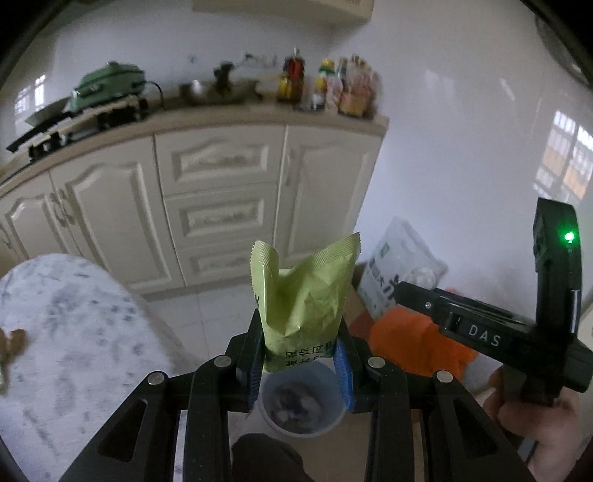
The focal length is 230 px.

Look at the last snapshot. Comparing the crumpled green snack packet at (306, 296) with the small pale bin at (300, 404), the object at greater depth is the small pale bin.
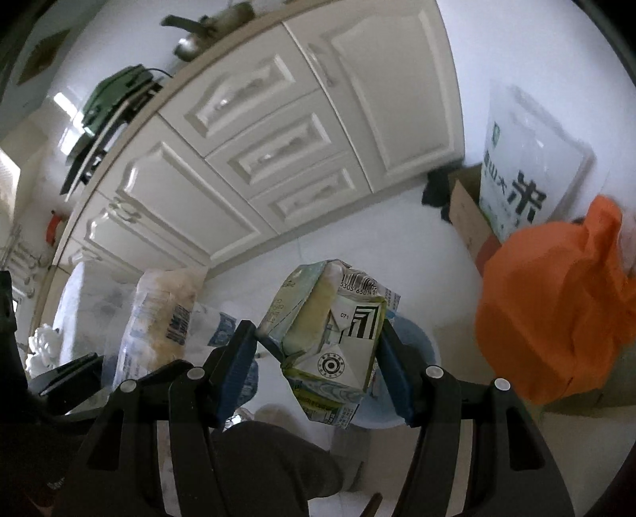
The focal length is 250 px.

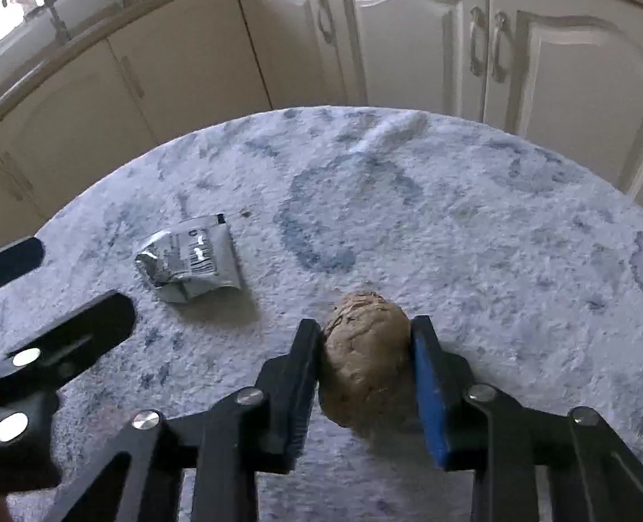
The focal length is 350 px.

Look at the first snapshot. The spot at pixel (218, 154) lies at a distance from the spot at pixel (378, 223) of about 68.4 centimetres.
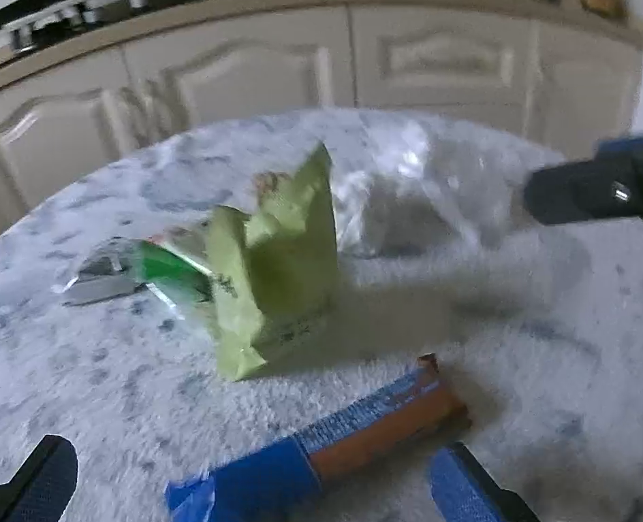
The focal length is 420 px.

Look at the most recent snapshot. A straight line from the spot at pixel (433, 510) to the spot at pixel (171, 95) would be 84.9 centimetres long.
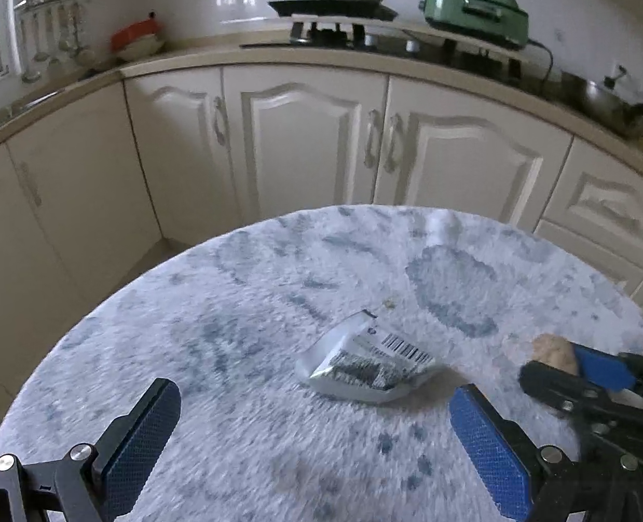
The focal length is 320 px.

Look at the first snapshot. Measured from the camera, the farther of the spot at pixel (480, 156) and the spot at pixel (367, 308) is the spot at pixel (367, 308).
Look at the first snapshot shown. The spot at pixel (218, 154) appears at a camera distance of 63.9 centimetres.
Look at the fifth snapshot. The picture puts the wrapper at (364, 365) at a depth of 15.7 centimetres.
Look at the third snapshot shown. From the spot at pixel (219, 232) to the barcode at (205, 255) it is 1.9 centimetres.
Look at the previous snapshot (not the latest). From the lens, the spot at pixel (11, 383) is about 19.8 centimetres away.
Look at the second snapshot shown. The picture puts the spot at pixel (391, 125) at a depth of 64.2 centimetres.
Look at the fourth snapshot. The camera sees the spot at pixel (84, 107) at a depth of 75.6 centimetres.
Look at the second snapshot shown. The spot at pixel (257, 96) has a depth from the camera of 52.0 centimetres.
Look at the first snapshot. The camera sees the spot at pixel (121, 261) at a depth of 75.4 centimetres.
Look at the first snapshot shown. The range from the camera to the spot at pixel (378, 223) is 95.8 centimetres.
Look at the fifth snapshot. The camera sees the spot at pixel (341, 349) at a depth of 16.3 centimetres.
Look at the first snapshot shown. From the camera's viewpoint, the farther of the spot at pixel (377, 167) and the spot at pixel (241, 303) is the spot at pixel (241, 303).
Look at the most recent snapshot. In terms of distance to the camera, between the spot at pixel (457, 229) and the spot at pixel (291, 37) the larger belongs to the spot at pixel (291, 37).
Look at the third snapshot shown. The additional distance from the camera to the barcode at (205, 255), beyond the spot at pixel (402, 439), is 5.7 centimetres.
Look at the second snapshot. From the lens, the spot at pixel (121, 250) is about 87.9 centimetres away.
